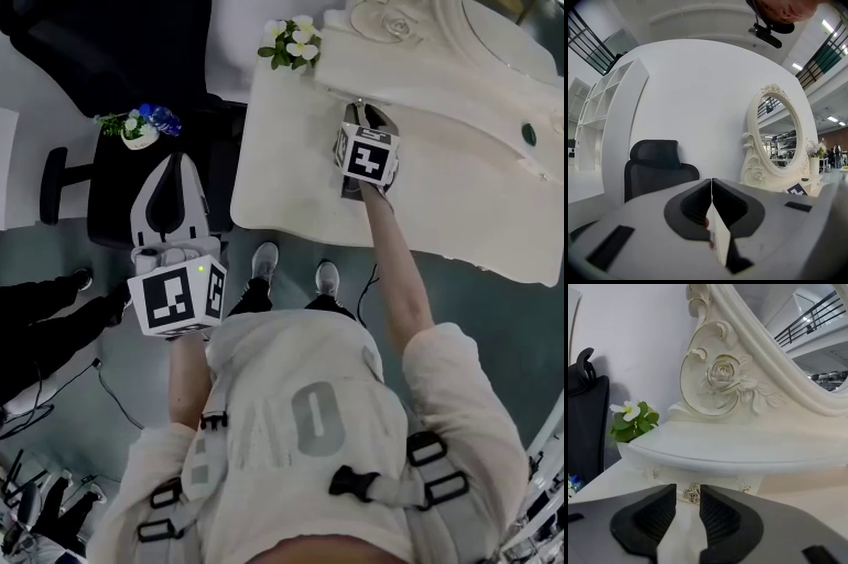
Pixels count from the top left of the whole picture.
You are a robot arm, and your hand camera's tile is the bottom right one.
What's the distance from my viewpoint to pixel x=663, y=336, in m?
The camera's distance to pixel x=663, y=336 comes out to 0.256 metres.

Please compare pixel x=730, y=336 and pixel x=730, y=508 and say which is nearer to the camera.
Of pixel x=730, y=336 and pixel x=730, y=508, the one in front from the camera's view is pixel x=730, y=508.

Hey, which is nearer the camera, pixel x=721, y=468 or pixel x=645, y=364?
Pixel x=721, y=468 and pixel x=645, y=364 differ in depth, and the closer of them is pixel x=721, y=468.

What is the depth value of pixel x=631, y=463, in m?
Pixel x=631, y=463 has a depth from the camera of 0.182 metres.

Depth reading at pixel x=761, y=388, in m?
The camera depth at pixel x=761, y=388 is 0.196 metres.

Between pixel x=645, y=364 and pixel x=730, y=508, what's the distance, in m?
Pixel x=645, y=364 and pixel x=730, y=508 are 0.394 metres apart.

How far apart, point to point, are pixel x=663, y=336 and pixel x=721, y=468, in m?
Measured in 3D, the distance from pixel x=663, y=336 to pixel x=721, y=468 is 0.366 metres.

